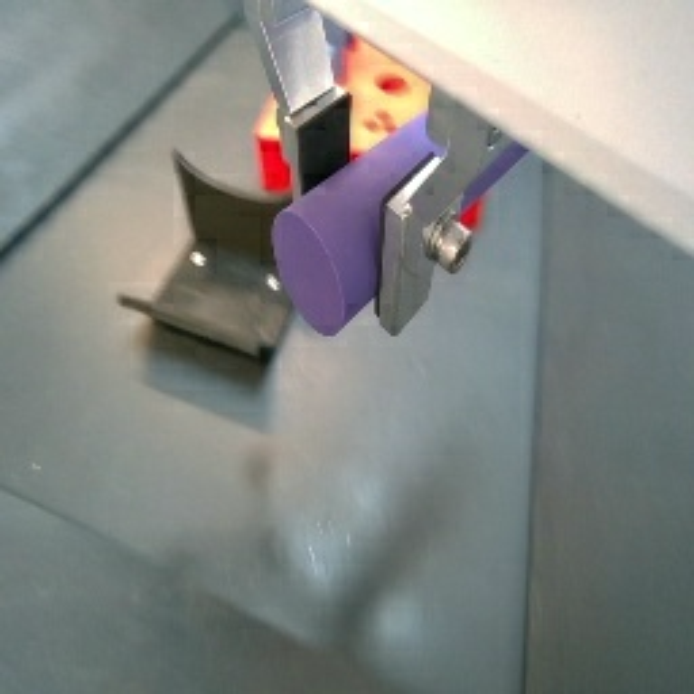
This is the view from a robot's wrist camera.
Tell me the distance between the camera and the fixture seen at <207, 277>. [centimetres] Roughly is fine. Answer: 38
In this picture, how far from the camera is the spot at pixel <646, 646>? [centimetres] Roughly is fine. Answer: 23
Is the spot at pixel <532, 231> or is the spot at pixel <71, 483> the farther one from the camera? Answer: spot at pixel <532, 231>
Is distance camera to the spot at pixel <497, 229> smaller than 20 centimetres? Answer: No.
Which is the closer of the two, the spot at pixel <353, 624> or the spot at pixel <481, 462>? Answer: spot at pixel <353, 624>
I'd like the distance from the camera to the spot at pixel <548, 581>. [centimetres] Roughly is fine. Answer: 24
dist the spot at pixel <353, 624> to the fixture seen at <207, 277>? [centimetres] Roughly is fine. Answer: 25
